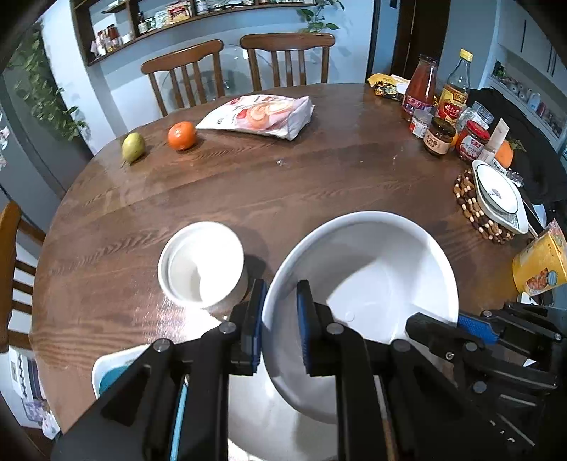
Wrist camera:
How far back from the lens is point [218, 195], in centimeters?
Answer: 31.0 centimeters
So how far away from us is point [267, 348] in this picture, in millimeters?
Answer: 93 millimeters
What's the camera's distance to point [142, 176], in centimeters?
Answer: 35.0 centimeters
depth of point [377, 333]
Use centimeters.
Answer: 13.1 centimeters
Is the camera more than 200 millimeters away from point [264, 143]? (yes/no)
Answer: yes
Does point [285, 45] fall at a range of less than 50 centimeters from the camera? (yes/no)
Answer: no
